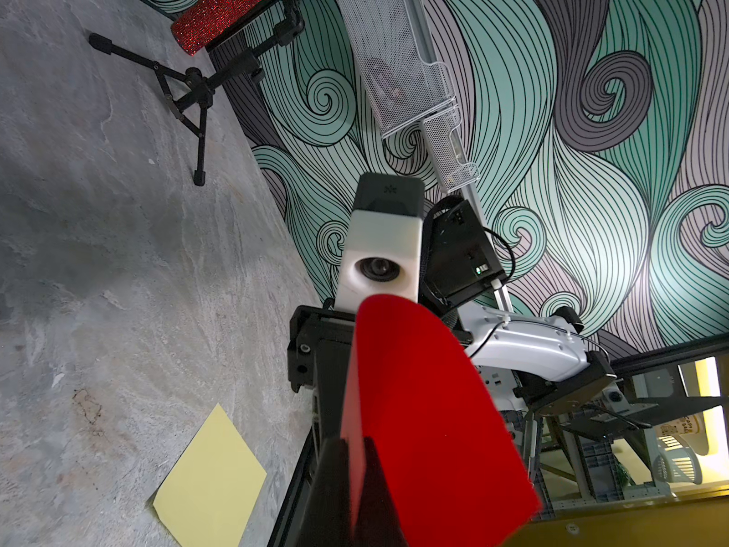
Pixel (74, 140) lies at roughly 304 mm from the camera.
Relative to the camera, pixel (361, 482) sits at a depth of 70 mm.
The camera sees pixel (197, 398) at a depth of 340 mm.
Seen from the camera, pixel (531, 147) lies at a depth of 688 mm.
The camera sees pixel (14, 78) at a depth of 270 mm.
